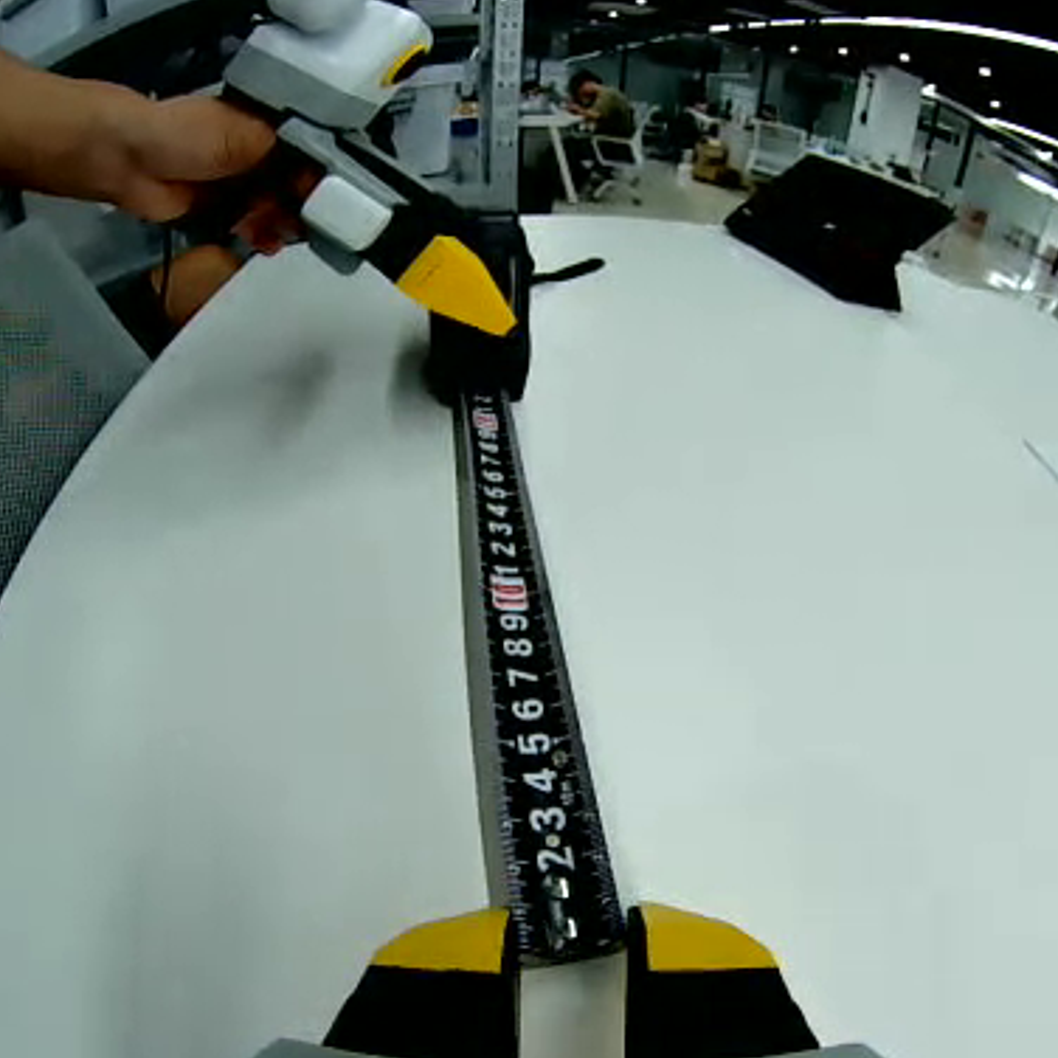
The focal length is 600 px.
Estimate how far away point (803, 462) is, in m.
0.252
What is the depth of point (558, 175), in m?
3.289
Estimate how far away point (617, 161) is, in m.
3.280
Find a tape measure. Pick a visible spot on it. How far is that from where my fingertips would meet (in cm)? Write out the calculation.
Where the fingertips would meet: at (593, 890), depth ≈ 12.5 cm
Tape measure: at (541, 806), depth ≈ 13.3 cm
Forward = object depth - fingertip depth = 13.3 - 12.5 = 0.8 cm
Right of the fingertips ≈ -1.2 cm
Down from the fingertips ≈ -1.8 cm
Straight-line distance = sqrt(forward^2 + right^2 + down^2) = sqrt(0.8^2 + (-1.2)^2 + (-1.8)^2) = 2.3 cm
